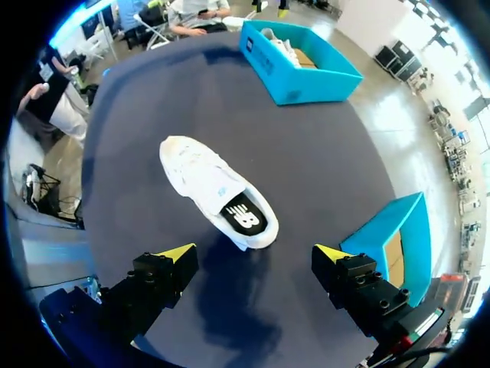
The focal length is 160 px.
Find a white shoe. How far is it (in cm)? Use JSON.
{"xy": [239, 216], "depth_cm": 28.7}
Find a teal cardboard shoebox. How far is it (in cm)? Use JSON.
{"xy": [329, 82], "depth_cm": 35.2}
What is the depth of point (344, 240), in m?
0.35
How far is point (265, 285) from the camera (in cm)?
30.2
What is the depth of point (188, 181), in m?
0.24
